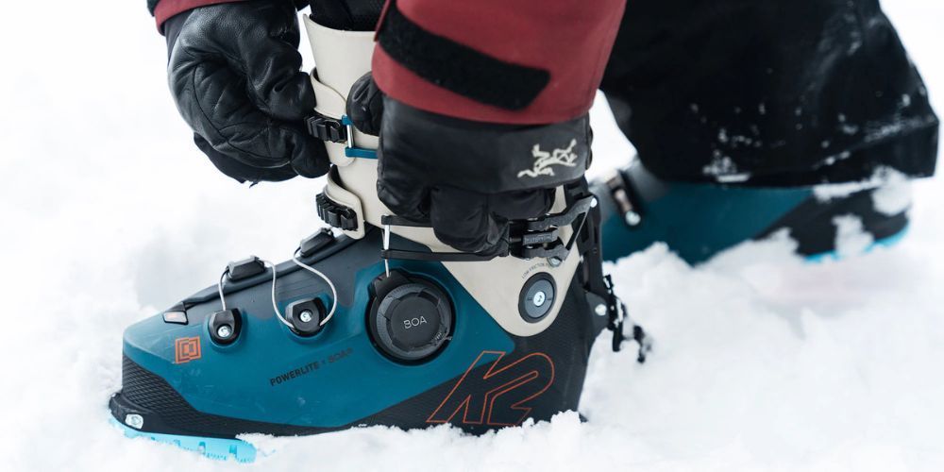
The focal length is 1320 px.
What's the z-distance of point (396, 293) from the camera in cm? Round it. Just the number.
89
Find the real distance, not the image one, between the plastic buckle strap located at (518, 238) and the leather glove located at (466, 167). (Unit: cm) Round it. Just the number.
13
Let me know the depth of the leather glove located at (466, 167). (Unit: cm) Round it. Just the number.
78
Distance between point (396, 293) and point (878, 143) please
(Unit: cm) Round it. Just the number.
46
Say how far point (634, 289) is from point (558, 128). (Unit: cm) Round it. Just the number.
39
